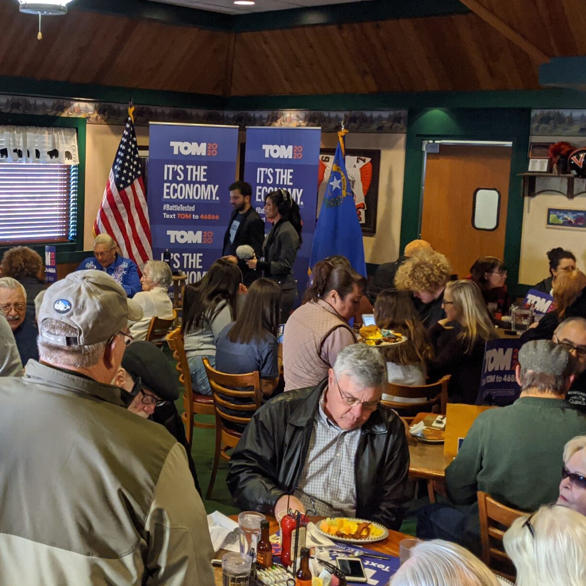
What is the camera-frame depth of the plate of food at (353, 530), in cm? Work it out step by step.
Opposite edges: (318, 528), (388, 532)
True span across the view ≈ 23.9 cm
Span in pixels = √((388 - 318)² + (532 - 528)²) = 70 px
Focal length ≈ 890 px
Distance = focal length · true span / span in pixels = 890 · 23.9 / 70 = 303.9 cm
